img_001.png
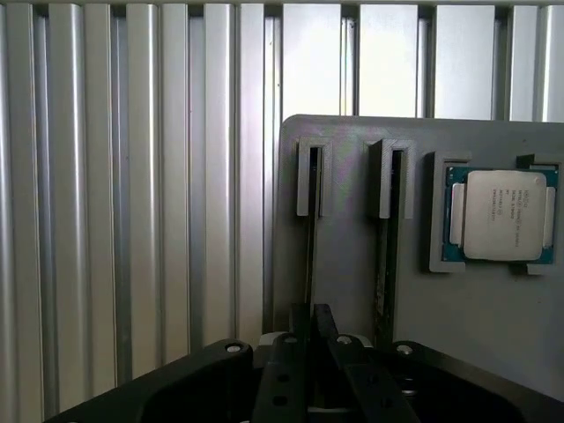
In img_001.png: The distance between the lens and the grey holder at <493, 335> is 0.176 metres.
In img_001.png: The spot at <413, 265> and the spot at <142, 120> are 0.159 metres apart.
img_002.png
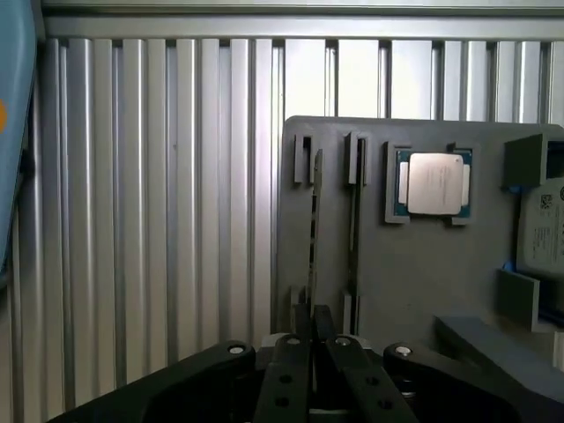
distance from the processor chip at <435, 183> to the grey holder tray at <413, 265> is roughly 0.061 metres
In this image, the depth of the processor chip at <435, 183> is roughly 0.238 metres.
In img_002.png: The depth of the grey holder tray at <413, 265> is 0.253 metres.
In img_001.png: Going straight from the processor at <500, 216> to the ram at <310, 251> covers 0.090 metres.
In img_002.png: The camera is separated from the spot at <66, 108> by 0.259 metres.
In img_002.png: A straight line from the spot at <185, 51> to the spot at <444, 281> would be 0.256 metres long.
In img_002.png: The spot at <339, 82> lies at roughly 0.257 metres from the camera.
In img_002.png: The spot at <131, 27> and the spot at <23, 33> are 0.069 metres apart.
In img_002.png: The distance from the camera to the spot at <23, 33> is 0.216 metres.
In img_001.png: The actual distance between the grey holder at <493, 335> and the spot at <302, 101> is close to 0.155 metres.
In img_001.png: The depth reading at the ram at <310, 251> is 0.174 metres.
